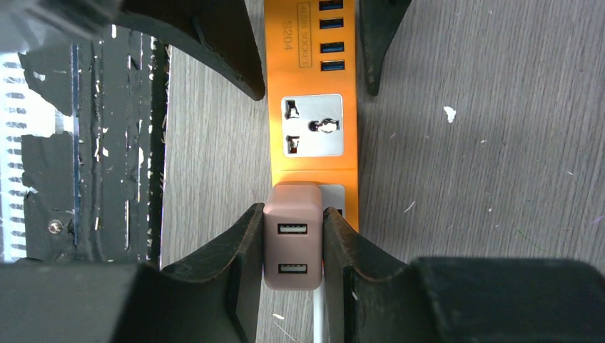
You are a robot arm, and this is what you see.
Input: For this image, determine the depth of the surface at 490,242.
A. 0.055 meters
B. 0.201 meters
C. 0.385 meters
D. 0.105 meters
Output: B
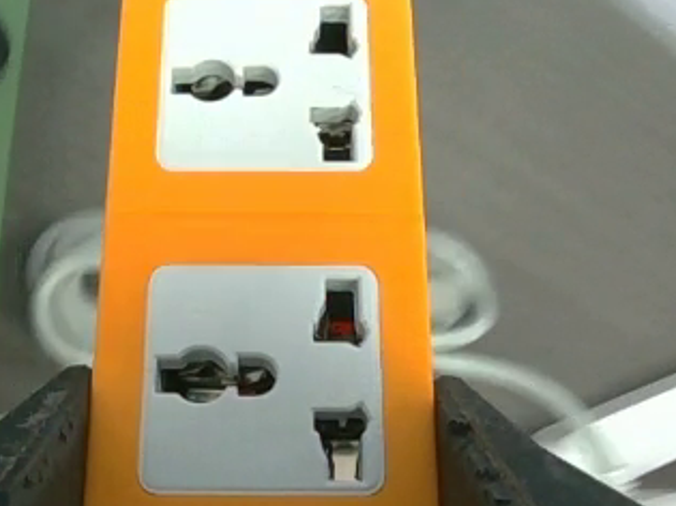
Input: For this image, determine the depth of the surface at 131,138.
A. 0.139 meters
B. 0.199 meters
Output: A
